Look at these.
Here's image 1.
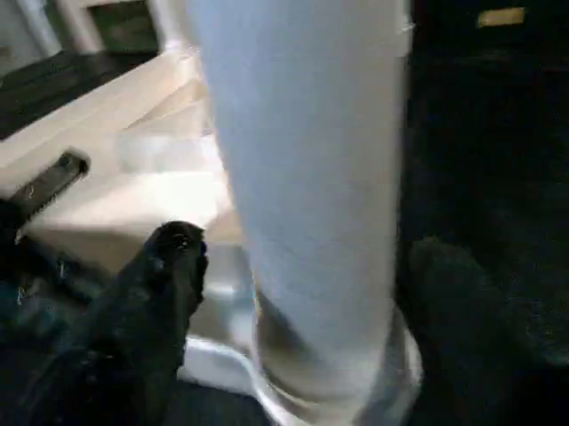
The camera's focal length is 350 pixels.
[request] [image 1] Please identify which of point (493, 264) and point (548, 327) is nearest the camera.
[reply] Point (548, 327)
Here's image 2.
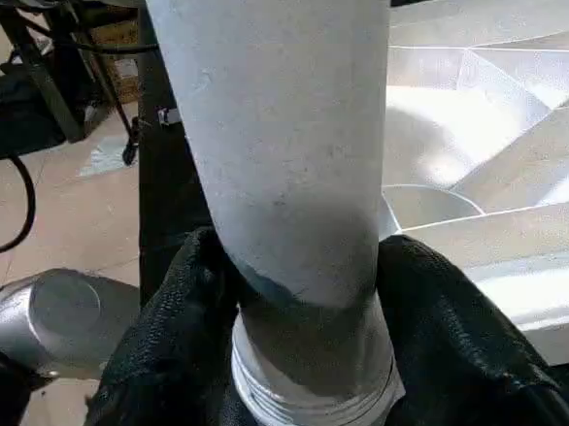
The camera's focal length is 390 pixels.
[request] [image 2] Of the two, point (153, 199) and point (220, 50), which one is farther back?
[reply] Point (153, 199)
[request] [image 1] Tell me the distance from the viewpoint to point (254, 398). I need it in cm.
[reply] Approximately 15.1 cm
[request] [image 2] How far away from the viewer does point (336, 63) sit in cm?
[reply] Approximately 5.4 cm
